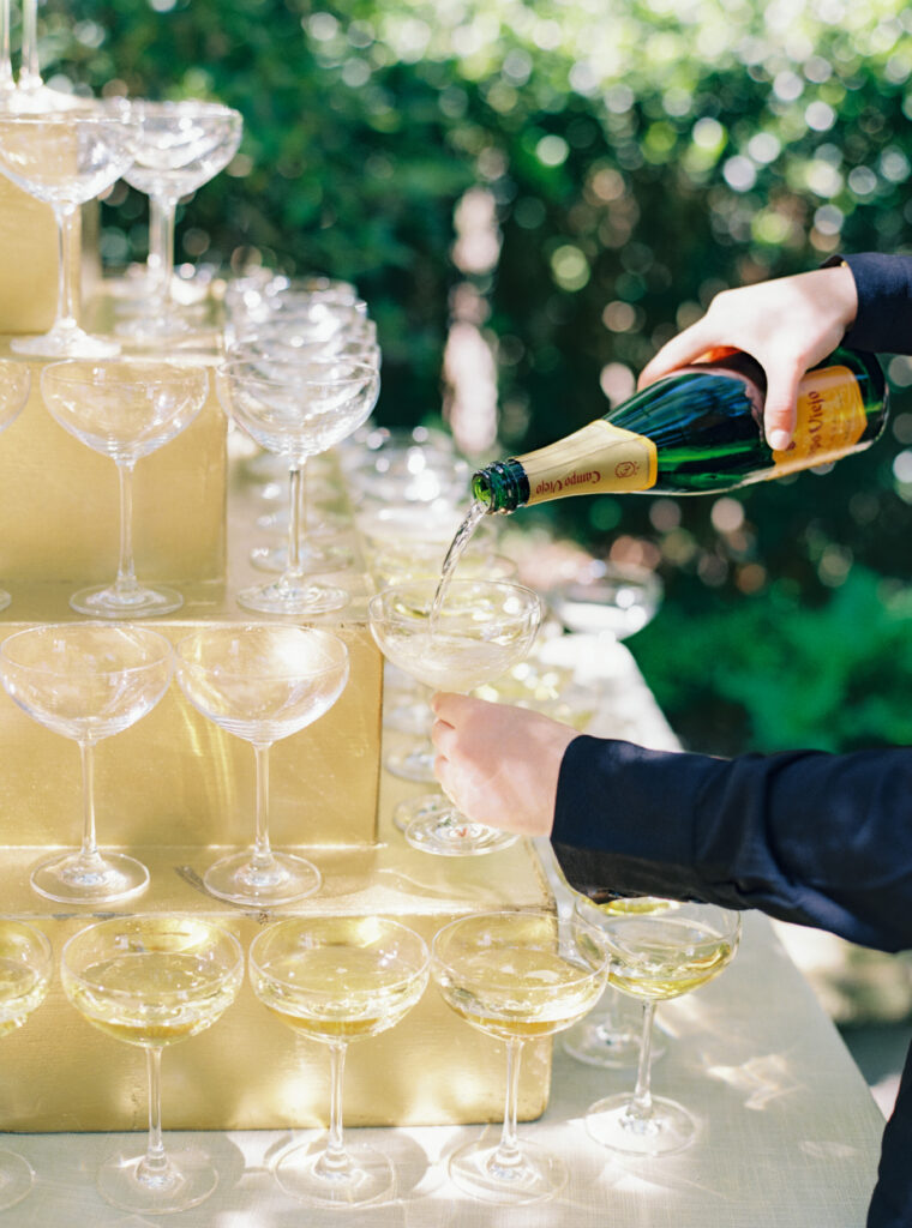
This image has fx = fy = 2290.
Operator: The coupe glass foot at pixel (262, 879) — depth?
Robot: 139.6 centimetres
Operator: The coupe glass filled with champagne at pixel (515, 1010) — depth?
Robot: 127.1 centimetres
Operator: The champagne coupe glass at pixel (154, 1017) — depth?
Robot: 124.7 centimetres
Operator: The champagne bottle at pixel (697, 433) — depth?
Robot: 150.1 centimetres
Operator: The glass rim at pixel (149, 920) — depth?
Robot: 132.5 centimetres
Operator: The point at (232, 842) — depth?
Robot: 146.1 centimetres
